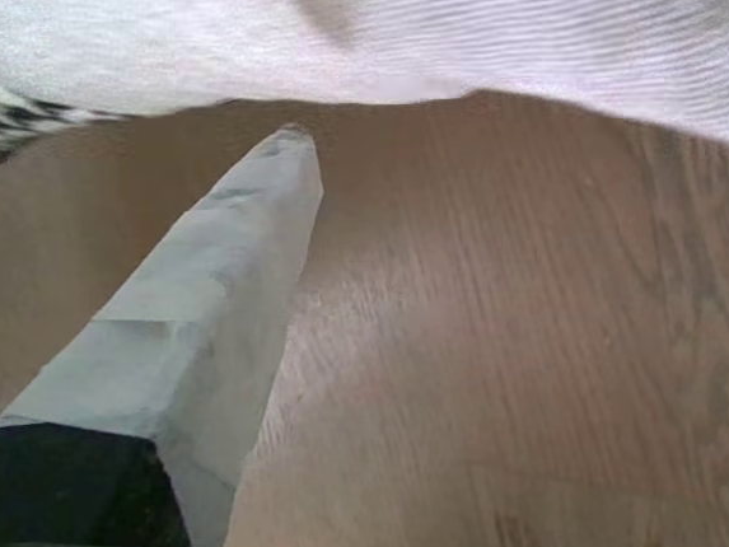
Question: Estimate the real-world distance between the point at (x=108, y=181) and the point at (x=29, y=466). Use cm.
Answer: 48.6

Question: Give an estimate of the distance between the point at (x=604, y=285) and the point at (x=686, y=457). Use cm.
Answer: 8.1

Question: Not the pixel distance, the real one: how far is the point at (x=588, y=509) from the point at (x=353, y=155)? Use cm.
Answer: 19.8

Question: depth check: the point at (x=29, y=466) vs the point at (x=604, y=285), which is farther
Answer: point at (x=604, y=285)

Question: closer one? the point at (x=108, y=181) / the point at (x=686, y=457)
Answer: point at (x=686, y=457)

Question: Report the depth value at the point at (x=588, y=509). Use cm.
Answer: 37.8

Question: Please report the distance between the lens and the point at (x=353, y=155). Use cm.
Answer: 39.2

